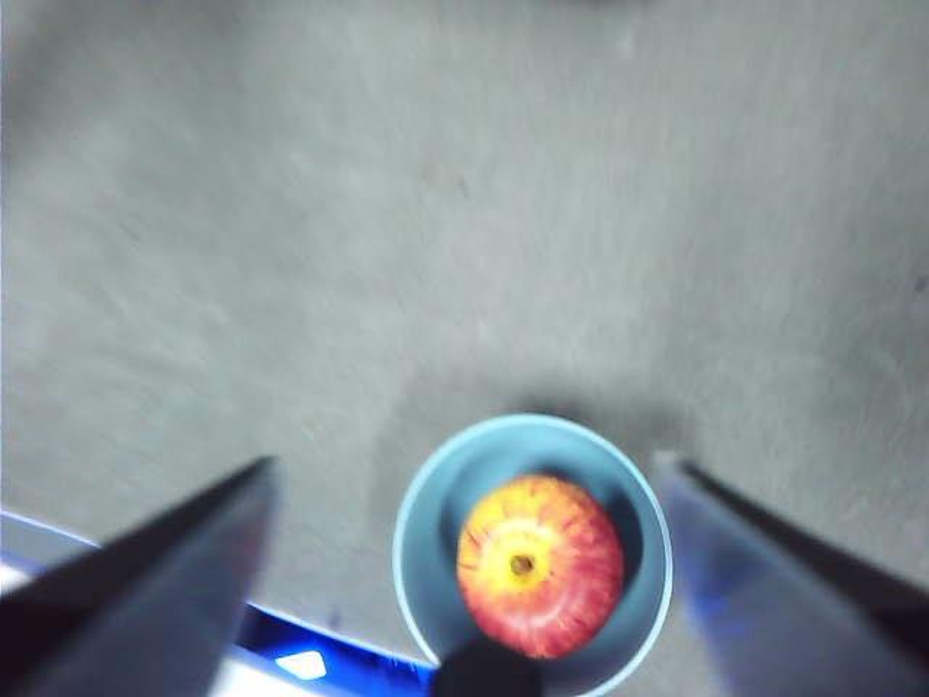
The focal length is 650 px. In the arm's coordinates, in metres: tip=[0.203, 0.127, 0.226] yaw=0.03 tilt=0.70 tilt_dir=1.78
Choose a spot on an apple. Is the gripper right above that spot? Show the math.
Apple: at (540, 551)
Going straight down, the gripper lands at: (526, 519)
Error right in the image: about 0.005 m
Error up in the image: about -0.013 m
Image right, in the arm's axes = (cos(yaw), sin(yaw)) = (cos(0.03), sin(0.03)) = (1.000, 0.030)
Image up, in the arm's axes = (-sin(yaw), cos(yaw)) = (-0.030, 1.000)
Move = error right * image right + error up * image up = 0.005 * (1.000, 0.030) + (-0.013) * (-0.030, 1.000) = (0.005, -0.013) m
Goal = tip + move = (0.203, 0.127) + (0.005, -0.013) = (0.208, 0.114) m
Distance to move = sqrt(0.005^2 + (-0.013)^2) = 0.014 m
Lined up (within 0.02 m)? 0.014 < 0.02, so yes
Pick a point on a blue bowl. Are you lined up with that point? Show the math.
Blue bowl: at (501, 449)
Going straight down, the gripper lands at: (526, 519)
Error right in the image: about -0.015 m
Error up in the image: about 0.035 m
Image right, in the arm's axes = (cos(yaw), sin(yaw)) = (cos(0.03), sin(0.03)) = (1.000, 0.030)
Image up, in the arm's axes = (-sin(yaw), cos(yaw)) = (-0.030, 1.000)
Move = error right * image right + error up * image up = -0.015 * (1.000, 0.030) + 0.035 * (-0.030, 1.000) = (-0.016, 0.035) m
Goal = tip + move = (0.203, 0.127) + (-0.016, 0.035) = (0.187, 0.162) m
Distance to move = sqrt((-0.016)^2 + 0.035^2) = 0.038 m
Lined up (within 0.02 m)? 0.038 >= 0.02, so no
